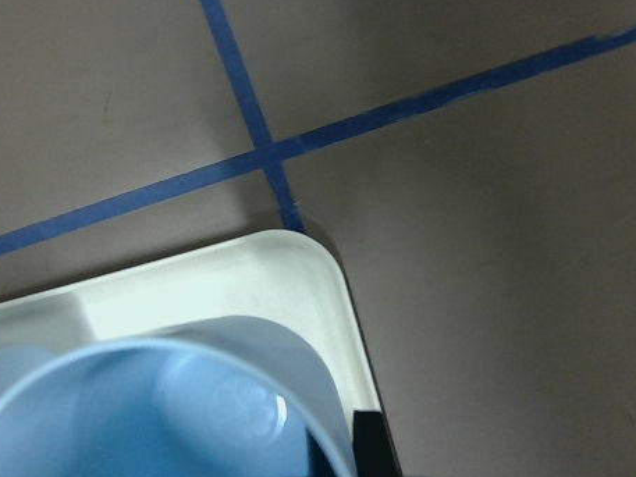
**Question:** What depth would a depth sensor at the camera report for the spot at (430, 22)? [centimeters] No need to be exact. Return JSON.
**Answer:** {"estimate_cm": 33}

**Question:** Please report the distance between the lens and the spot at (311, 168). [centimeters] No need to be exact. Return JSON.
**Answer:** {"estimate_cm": 35}

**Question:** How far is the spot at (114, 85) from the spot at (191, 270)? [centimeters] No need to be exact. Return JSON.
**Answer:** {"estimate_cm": 11}

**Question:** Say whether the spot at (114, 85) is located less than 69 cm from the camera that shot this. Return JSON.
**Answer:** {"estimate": true}

